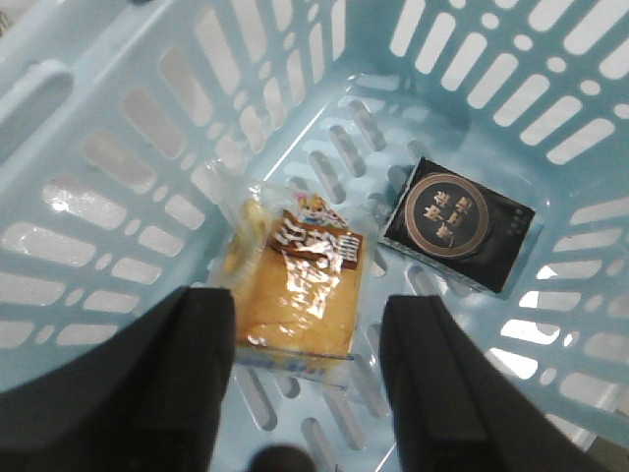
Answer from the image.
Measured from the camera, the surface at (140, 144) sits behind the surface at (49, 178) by 2.8 cm.
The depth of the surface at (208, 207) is 27.6 cm.
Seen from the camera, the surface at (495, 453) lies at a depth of 6.9 cm.
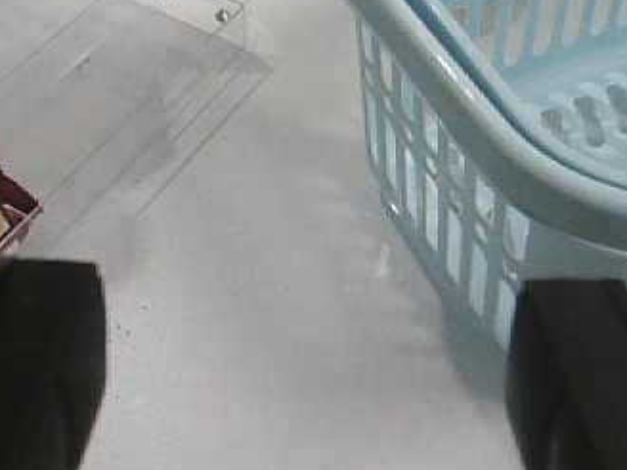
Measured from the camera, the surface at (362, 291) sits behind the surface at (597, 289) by 35.4 cm.
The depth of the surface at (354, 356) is 44.3 cm.
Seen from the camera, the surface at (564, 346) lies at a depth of 9.8 cm.
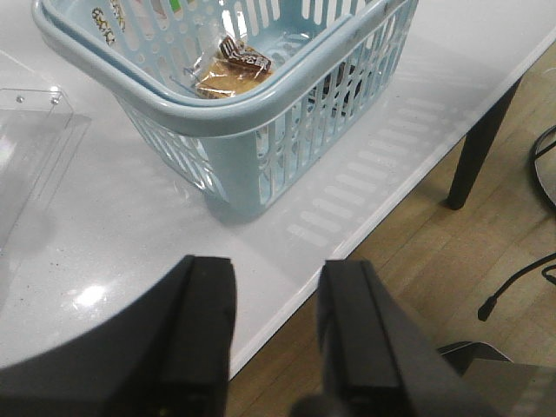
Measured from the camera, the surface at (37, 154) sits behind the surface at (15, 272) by 7.9 cm.
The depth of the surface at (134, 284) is 39.2 cm.
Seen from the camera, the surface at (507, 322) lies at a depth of 109.8 cm.
